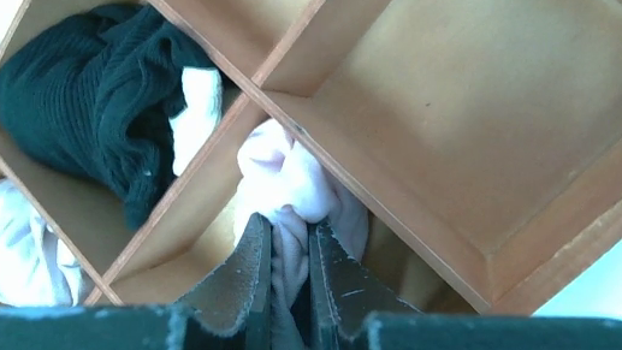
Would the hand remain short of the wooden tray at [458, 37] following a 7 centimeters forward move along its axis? no
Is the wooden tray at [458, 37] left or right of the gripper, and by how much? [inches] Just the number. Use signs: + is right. +2.1
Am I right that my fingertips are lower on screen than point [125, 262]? no
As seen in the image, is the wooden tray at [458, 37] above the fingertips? yes
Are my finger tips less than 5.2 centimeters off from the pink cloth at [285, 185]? yes
